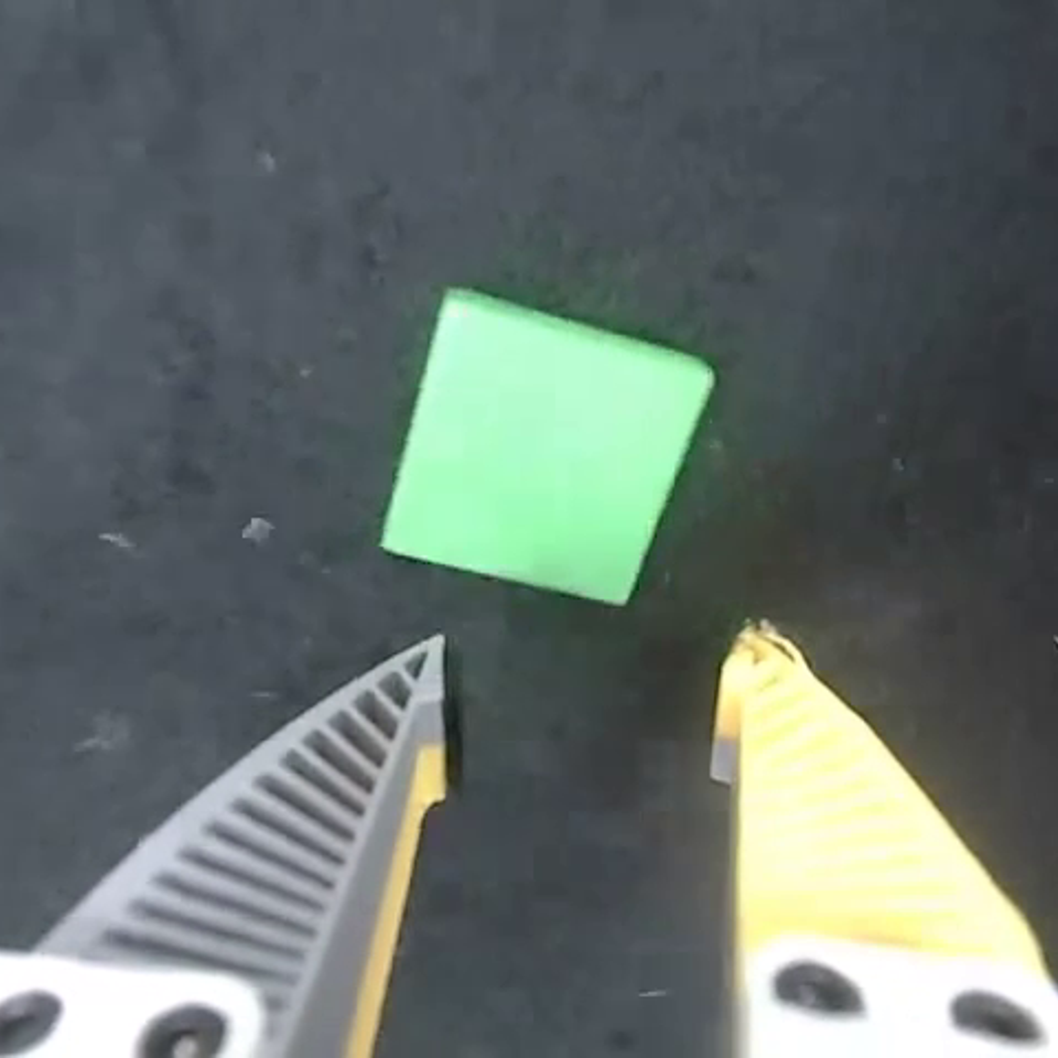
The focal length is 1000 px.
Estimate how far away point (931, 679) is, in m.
0.157
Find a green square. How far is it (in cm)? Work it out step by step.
Pixel: (549, 448)
Edge pixels: (410, 416), (672, 486)
Size in the image = √((672 − 410)² + (486 − 416)²) = 271 px
Actual size ≈ 3.5 cm
Depth = focal length × actual size / size in the image = 1000 × 3.5 / 271 = 12.9 cm
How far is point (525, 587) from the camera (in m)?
0.148
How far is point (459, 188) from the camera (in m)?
0.124
